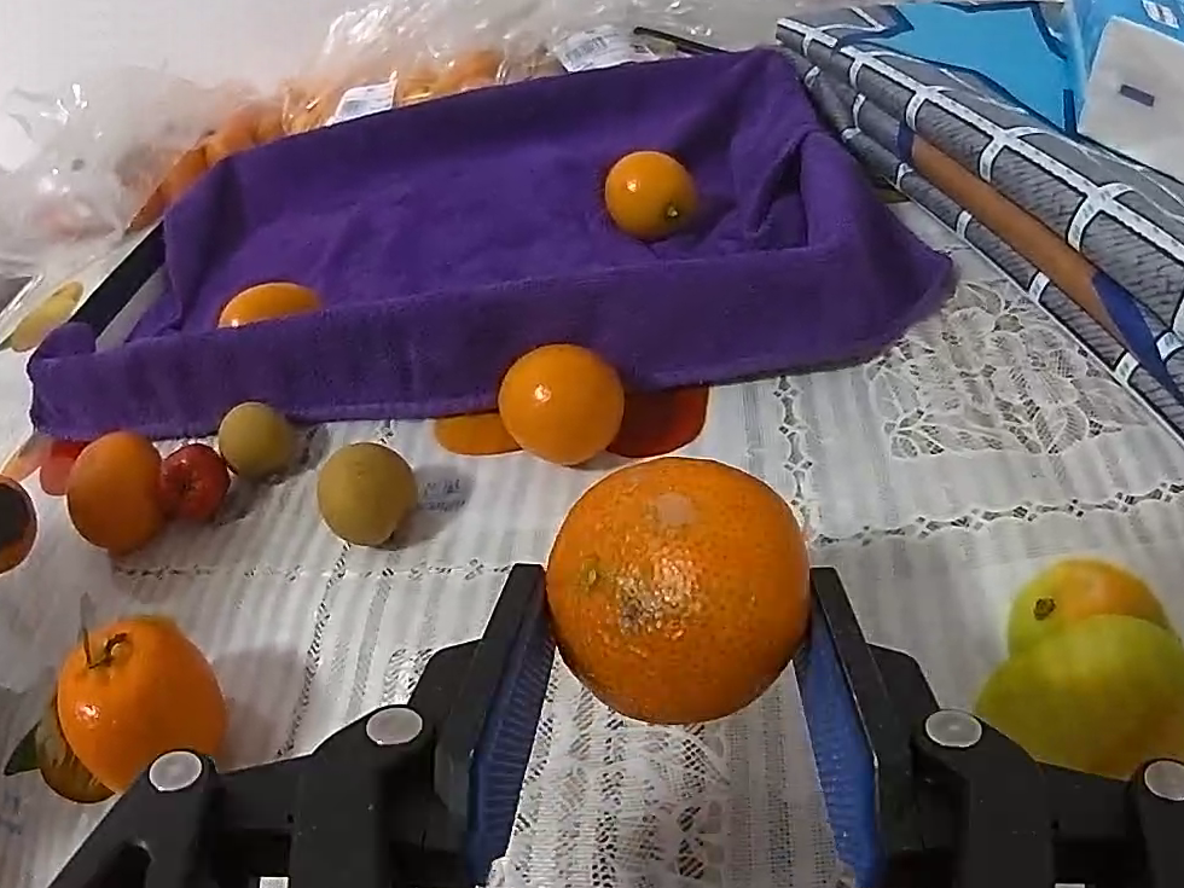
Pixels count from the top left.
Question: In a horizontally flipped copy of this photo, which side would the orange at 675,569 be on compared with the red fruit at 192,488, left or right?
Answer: Left

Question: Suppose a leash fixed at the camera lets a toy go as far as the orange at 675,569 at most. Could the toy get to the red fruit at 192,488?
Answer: No

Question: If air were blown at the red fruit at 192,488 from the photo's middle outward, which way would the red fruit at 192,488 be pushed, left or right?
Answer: Left

